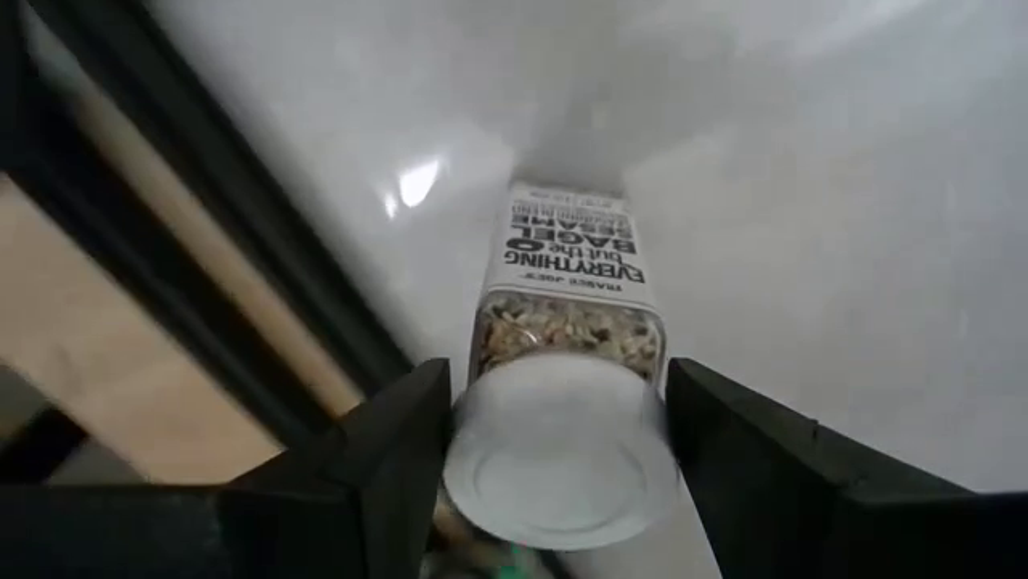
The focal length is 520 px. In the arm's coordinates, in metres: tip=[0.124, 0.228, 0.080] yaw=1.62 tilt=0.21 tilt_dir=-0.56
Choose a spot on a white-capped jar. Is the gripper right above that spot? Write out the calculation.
White-capped jar: pixel (566, 394)
Spot straight below the gripper: (565, 384)
Gap right in the picture ≈ 0.001 m
Gap up in the picture ≈ 0.012 m
Picture right, in the arm's axes = (cos(yaw), sin(yaw)) = (cos(1.62), sin(1.62)) = (-0.049, 0.999)
Picture up, in the arm's axes = (-sin(yaw), cos(yaw)) = (-0.999, -0.049)
Move = gap right × picture right + gap up × picture up = 0.001 × (-0.049, 0.999) + 0.012 × (-0.999, -0.049) = (-0.012, 0.000) m
Target = tip + move = (0.124, 0.228) + (-0.012, 0.000) = (0.112, 0.228) m
Distance to move = √((-0.012)² + 0.000²) = 0.012 m
Lined up (within 0.02 m)? 0.012 < 0.02, so yes
